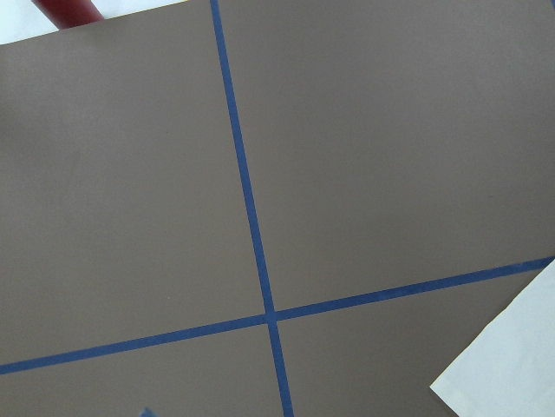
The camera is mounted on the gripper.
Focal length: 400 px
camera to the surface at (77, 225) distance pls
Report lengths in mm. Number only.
464
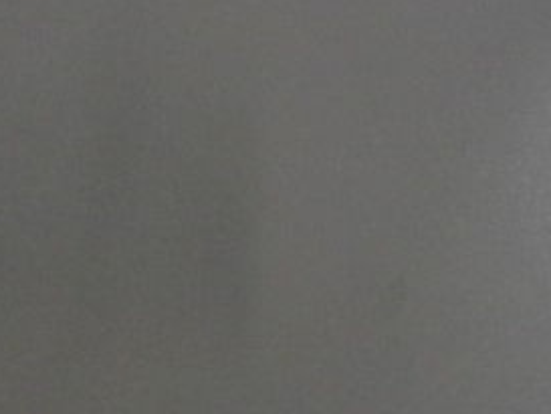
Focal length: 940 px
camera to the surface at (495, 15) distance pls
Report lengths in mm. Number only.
338
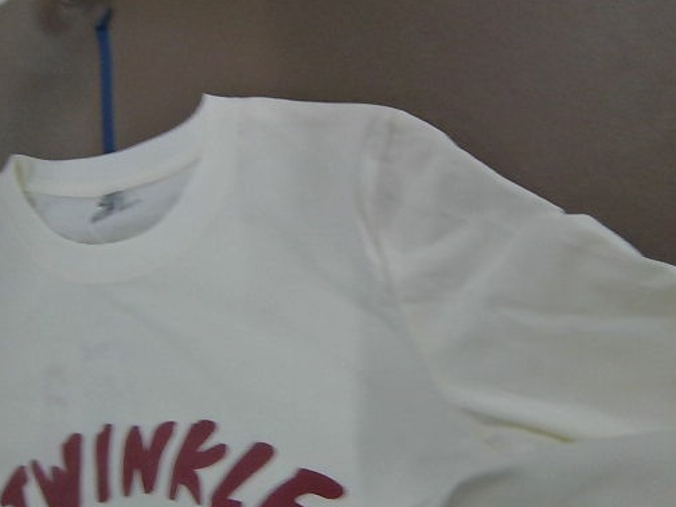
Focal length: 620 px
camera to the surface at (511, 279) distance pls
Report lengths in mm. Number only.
316
